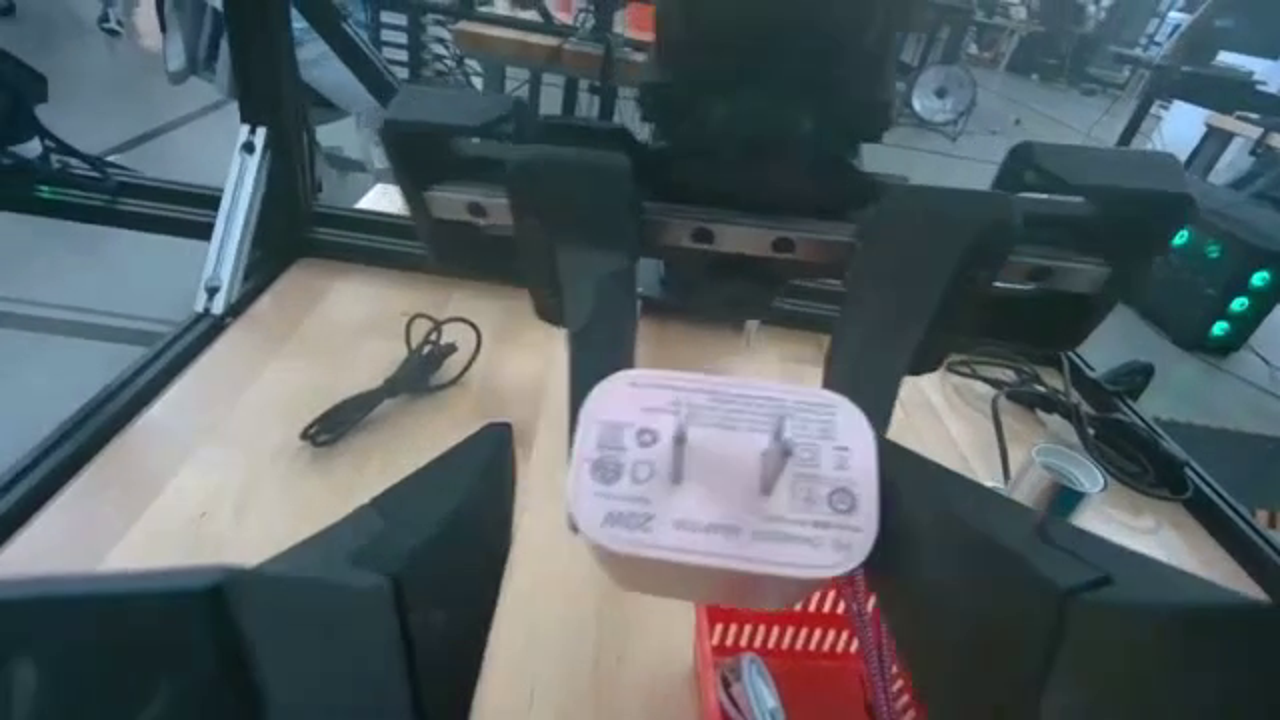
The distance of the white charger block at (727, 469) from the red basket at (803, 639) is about 0.254 meters.
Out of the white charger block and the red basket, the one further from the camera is the red basket.
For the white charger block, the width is 0.047 meters.
